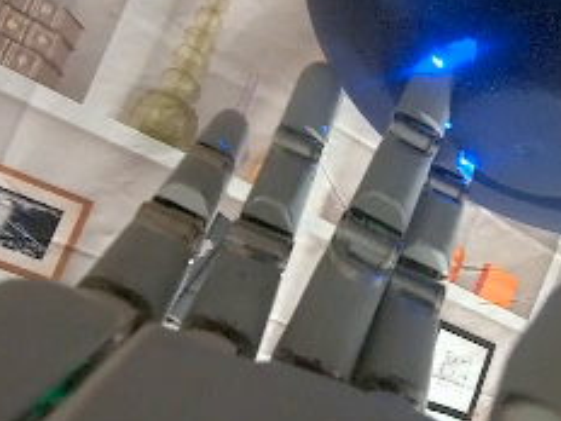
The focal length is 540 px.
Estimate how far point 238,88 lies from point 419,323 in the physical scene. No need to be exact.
Around 16 inches.
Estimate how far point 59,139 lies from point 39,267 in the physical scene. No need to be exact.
Around 4 inches.
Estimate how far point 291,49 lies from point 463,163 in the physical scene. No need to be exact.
Around 16 inches.
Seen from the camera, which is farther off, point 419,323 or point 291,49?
Point 291,49.
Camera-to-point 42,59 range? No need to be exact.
Around 18 inches.
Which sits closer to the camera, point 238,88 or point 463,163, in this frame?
Point 463,163.
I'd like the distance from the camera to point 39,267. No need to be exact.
Around 19 inches.
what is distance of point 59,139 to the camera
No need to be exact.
Around 18 inches.
